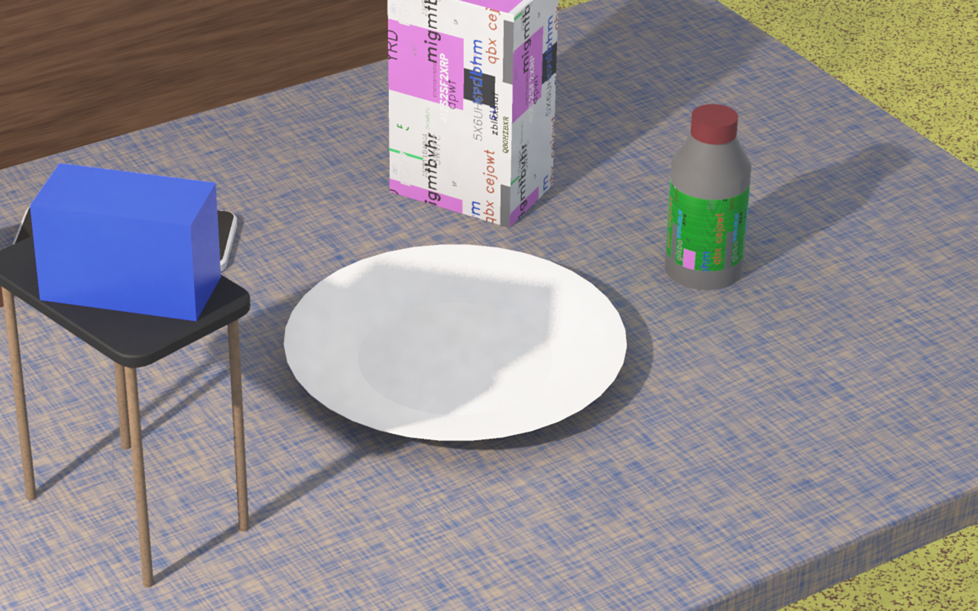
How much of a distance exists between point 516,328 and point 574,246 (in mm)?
113

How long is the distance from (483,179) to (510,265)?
84mm

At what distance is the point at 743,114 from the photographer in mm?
1849

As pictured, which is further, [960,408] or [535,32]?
[535,32]

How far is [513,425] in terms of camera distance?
1500 mm

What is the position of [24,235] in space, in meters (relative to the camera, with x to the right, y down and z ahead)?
(-0.314, -0.047, 1.683)

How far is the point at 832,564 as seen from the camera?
143.8 cm

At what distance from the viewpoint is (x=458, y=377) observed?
156.1cm

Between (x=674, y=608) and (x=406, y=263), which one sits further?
(x=406, y=263)

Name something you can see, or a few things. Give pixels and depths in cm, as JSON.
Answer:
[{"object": "block", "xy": [127, 241], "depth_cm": 130.8}]

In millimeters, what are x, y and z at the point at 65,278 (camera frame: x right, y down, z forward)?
(-226, -14, 1330)

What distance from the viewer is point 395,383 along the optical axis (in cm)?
155.5

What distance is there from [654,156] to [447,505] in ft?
1.40

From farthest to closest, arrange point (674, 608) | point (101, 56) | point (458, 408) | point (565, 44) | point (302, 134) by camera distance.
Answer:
point (101, 56)
point (565, 44)
point (302, 134)
point (458, 408)
point (674, 608)

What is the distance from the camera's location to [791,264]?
66.16 inches

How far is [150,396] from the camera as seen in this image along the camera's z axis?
5.077ft

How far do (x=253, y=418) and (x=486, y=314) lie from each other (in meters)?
0.18

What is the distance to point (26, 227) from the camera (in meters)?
1.69
